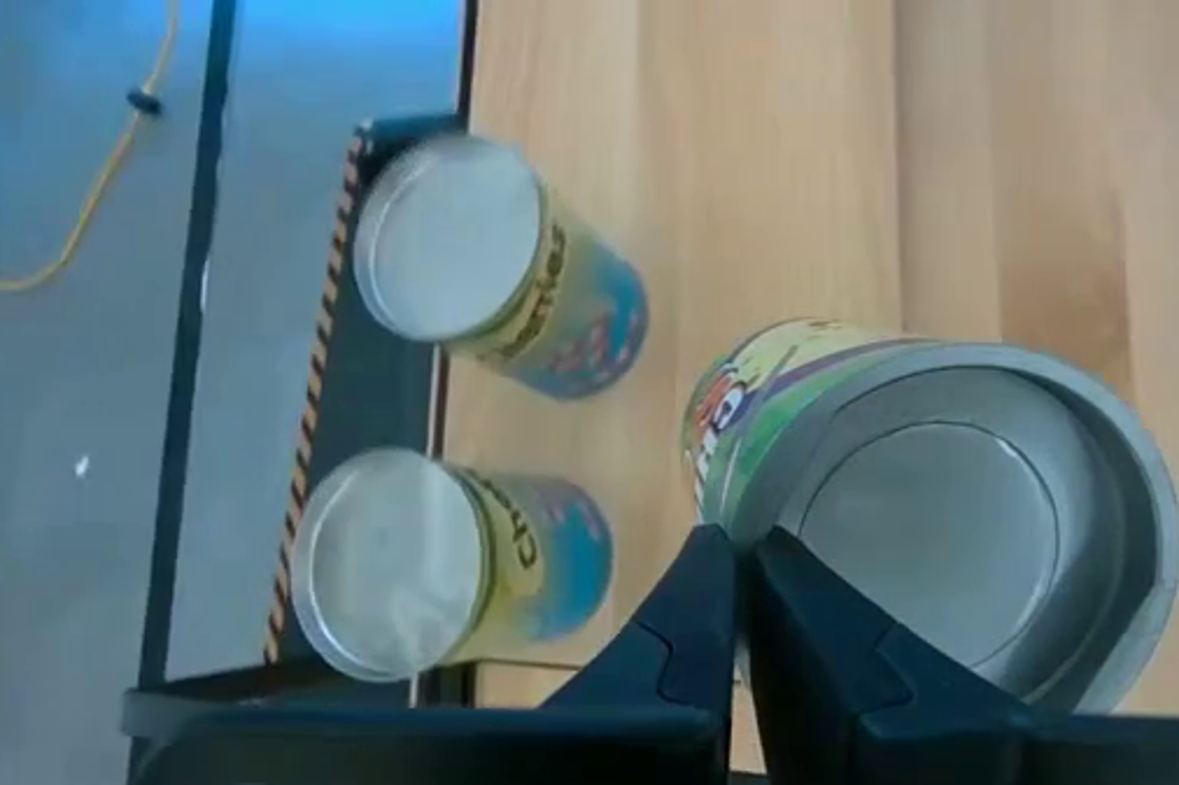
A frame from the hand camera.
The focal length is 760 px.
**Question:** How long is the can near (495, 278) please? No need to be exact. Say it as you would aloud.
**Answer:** Eleven centimetres

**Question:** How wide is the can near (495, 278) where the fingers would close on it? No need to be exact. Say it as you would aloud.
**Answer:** Six centimetres

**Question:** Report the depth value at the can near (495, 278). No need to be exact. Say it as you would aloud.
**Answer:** Twenty-three centimetres

